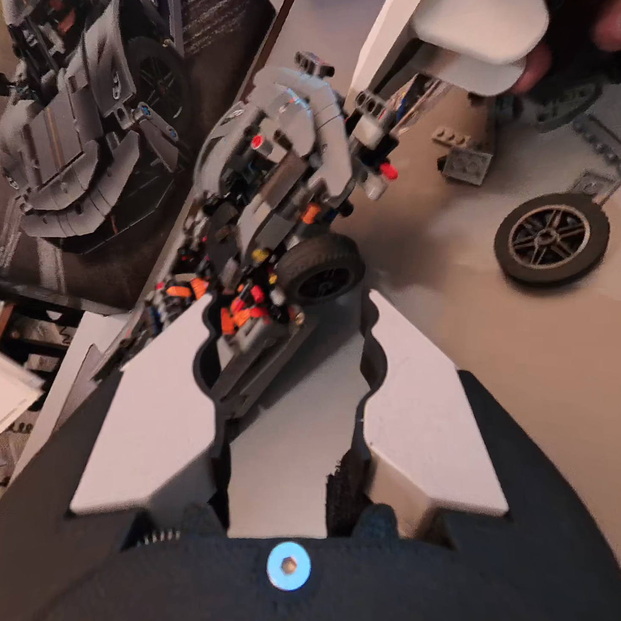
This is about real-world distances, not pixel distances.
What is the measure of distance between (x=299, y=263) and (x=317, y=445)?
0.417ft

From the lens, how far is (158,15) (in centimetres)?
32.0

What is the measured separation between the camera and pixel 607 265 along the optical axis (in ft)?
0.54

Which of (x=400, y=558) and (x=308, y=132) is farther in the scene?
(x=308, y=132)

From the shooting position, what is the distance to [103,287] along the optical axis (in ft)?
1.22

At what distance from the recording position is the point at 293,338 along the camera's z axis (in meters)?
0.19

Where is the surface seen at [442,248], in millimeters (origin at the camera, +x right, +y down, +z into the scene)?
(77, -36, 211)

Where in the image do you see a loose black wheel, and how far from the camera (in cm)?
[550, 236], 16.8 cm

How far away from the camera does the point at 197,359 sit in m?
0.09

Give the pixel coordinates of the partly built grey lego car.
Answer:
(281, 150)

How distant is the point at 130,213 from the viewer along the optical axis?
365 mm

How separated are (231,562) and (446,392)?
0.06 m

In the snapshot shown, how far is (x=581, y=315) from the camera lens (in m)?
0.16

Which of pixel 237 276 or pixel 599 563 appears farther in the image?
pixel 237 276

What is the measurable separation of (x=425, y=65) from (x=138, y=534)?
215 millimetres

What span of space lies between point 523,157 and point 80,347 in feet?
1.75

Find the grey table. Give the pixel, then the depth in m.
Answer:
[524,384], 0.168 m

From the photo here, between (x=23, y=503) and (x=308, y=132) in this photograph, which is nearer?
(x=23, y=503)

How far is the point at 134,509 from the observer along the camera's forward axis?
57 millimetres

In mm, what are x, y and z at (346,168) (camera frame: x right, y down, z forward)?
(13, -56, 139)
